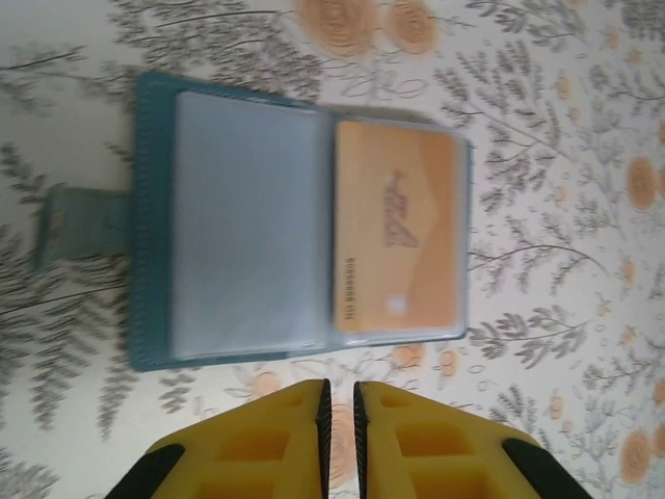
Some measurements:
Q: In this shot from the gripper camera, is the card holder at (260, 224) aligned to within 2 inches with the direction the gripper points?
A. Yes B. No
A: A
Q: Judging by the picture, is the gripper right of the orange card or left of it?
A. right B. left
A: B
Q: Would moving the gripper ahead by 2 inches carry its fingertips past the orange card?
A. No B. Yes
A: A
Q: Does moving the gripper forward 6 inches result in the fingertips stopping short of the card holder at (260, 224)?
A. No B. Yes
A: A
